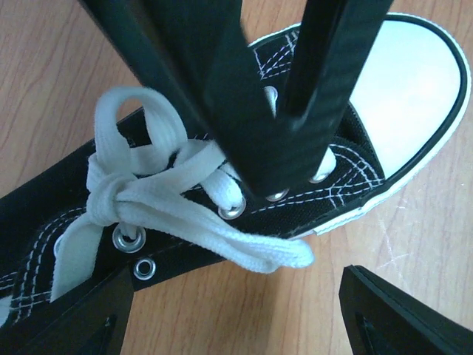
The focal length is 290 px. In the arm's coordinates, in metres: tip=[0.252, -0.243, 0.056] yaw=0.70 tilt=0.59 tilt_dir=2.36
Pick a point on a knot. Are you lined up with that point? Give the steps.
Knot: pixel (100, 201)
Spot straight below the gripper: (241, 264)
Error right in the image: about -0.038 m
Error up in the image: about 0.025 m
Image right, in the arm's axes = (cos(yaw), sin(yaw)) = (cos(0.70), sin(0.70)) = (0.765, 0.644)
Image up, in the arm's axes = (-sin(yaw), cos(yaw)) = (-0.644, 0.765)
Move = error right * image right + error up * image up = -0.038 * (0.765, 0.644) + 0.025 * (-0.644, 0.765) = (-0.045, -0.005) m
Goal = tip + move = (0.252, -0.243) + (-0.045, -0.005) = (0.207, -0.248) m
Distance to move = sqrt((-0.045)^2 + (-0.005)^2) = 0.045 m
Lined up (within 0.02 m)? 0.045 >= 0.02, so no
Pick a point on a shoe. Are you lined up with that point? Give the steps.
Shoe: pixel (188, 217)
Spot straight below the gripper: (241, 264)
Error right in the image: about -0.014 m
Error up in the image: about 0.021 m
Image right, in the arm's axes = (cos(yaw), sin(yaw)) = (cos(0.70), sin(0.70)) = (0.765, 0.644)
Image up, in the arm's axes = (-sin(yaw), cos(yaw)) = (-0.644, 0.765)
Move = error right * image right + error up * image up = -0.014 * (0.765, 0.644) + 0.021 * (-0.644, 0.765) = (-0.024, 0.007) m
Goal = tip + move = (0.252, -0.243) + (-0.024, 0.007) = (0.228, -0.236) m
Distance to move = sqrt((-0.024)^2 + 0.007^2) = 0.025 m
Lined up (within 0.02 m)? 0.025 >= 0.02, so no
